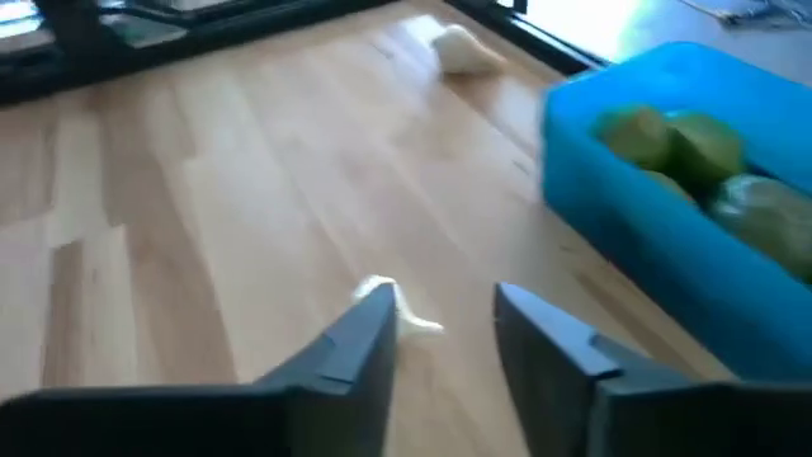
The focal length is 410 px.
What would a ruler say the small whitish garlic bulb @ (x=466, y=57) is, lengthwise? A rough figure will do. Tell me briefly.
It's about 49 millimeters long.
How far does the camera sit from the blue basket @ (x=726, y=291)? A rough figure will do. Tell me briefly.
Around 167 millimeters.
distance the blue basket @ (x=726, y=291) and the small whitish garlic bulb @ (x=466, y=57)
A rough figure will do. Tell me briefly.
Roughly 265 millimeters in a straight line.
